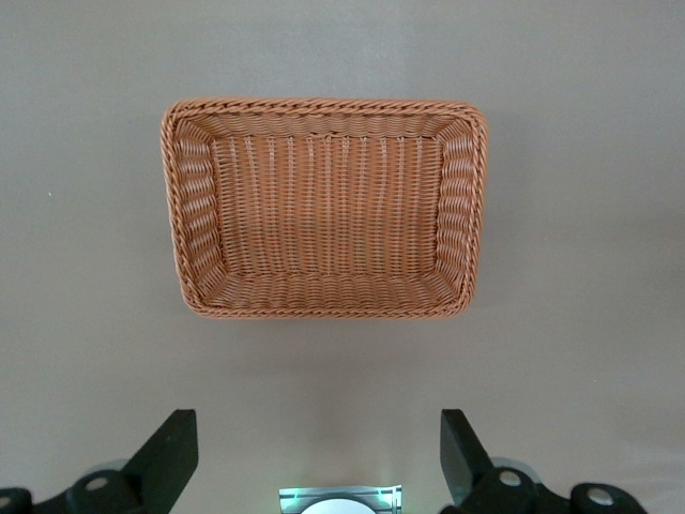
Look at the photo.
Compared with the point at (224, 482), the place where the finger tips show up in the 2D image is higher.
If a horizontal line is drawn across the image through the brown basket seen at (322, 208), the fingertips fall below it.
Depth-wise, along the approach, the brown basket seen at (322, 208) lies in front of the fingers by 36 cm.
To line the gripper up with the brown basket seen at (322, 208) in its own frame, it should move 2 cm to the left and 10 cm up.
